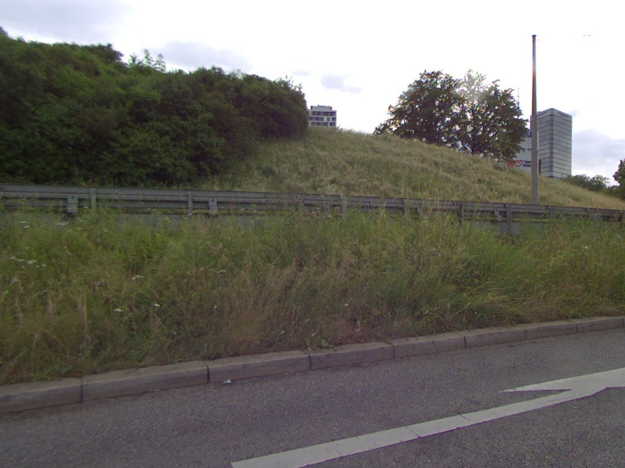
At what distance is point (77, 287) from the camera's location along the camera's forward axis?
5.26 meters

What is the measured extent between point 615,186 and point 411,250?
53.6 metres

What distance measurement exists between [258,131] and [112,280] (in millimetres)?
28048

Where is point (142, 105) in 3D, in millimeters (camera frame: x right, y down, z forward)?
(-7570, -5588, 23018)

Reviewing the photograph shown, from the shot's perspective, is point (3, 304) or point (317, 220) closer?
point (3, 304)

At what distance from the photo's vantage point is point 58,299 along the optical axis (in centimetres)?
487

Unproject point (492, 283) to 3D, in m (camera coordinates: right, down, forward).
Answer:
(2.57, 0.68, 6.85)

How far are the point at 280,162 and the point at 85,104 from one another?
9.93m

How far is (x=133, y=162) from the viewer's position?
22276 mm

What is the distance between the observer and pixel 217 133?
1028 inches

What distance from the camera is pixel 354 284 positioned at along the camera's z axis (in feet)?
19.7

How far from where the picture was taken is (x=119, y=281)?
567cm

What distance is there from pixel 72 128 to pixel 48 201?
15017mm

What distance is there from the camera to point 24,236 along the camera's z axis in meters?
6.41

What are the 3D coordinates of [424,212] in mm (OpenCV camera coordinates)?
(1958, -363, 8470)

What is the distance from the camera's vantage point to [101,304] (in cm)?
535

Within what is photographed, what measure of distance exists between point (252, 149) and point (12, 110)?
40.3 ft

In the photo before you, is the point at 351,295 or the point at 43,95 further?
the point at 43,95

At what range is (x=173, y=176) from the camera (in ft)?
78.1

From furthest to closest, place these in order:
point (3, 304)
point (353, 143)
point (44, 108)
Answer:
point (353, 143), point (44, 108), point (3, 304)

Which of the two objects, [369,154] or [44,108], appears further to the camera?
[369,154]

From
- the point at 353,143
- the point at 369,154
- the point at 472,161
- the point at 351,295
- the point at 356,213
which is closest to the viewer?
the point at 351,295

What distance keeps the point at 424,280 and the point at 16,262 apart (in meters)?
4.93
